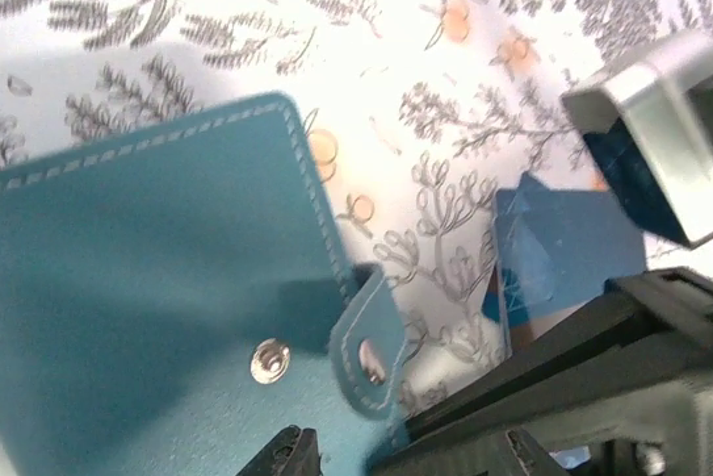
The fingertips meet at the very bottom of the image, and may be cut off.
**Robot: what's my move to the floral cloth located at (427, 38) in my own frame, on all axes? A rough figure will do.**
1 cm right, then 6 cm up, then 11 cm forward

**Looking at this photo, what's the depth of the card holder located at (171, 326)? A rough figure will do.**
10 cm

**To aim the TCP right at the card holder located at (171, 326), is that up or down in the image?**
up

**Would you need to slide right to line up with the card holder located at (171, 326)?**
nope

